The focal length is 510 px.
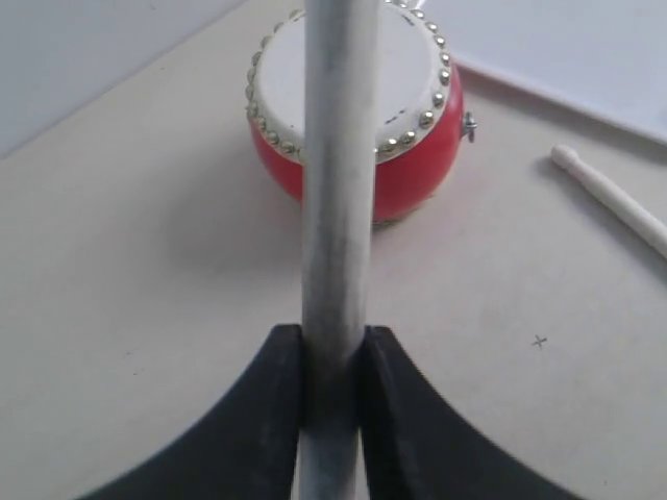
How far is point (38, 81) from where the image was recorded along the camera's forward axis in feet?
1.42

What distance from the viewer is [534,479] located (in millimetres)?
64

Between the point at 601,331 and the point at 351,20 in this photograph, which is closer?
the point at 351,20

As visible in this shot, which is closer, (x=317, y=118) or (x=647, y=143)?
(x=317, y=118)

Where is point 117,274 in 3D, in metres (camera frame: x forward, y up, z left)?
(0.398, -0.037, 0.166)

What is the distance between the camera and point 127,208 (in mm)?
420

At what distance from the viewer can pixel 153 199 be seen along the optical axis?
1.375ft

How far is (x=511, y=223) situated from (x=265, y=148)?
18.0 centimetres

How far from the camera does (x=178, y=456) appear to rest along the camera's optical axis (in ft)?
0.22

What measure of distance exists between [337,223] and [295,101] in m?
0.22

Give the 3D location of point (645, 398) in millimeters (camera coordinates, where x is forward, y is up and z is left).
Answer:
(307, -102, -186)

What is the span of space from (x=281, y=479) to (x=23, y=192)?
17.82 inches

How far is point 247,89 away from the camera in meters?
0.32

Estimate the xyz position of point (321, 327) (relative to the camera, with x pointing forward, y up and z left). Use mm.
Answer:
(102, -20, 2)

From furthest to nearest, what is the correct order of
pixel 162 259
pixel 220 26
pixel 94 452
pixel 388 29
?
pixel 220 26
pixel 162 259
pixel 94 452
pixel 388 29

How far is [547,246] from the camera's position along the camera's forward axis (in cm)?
35.2

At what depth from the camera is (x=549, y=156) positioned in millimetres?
378

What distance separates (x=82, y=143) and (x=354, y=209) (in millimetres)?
428

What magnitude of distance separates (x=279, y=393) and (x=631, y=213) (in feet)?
1.12

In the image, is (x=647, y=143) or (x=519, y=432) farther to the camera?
(x=647, y=143)

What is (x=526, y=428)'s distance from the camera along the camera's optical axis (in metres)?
0.31

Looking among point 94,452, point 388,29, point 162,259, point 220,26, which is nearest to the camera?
point 388,29

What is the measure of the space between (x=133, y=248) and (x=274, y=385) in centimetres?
34.9
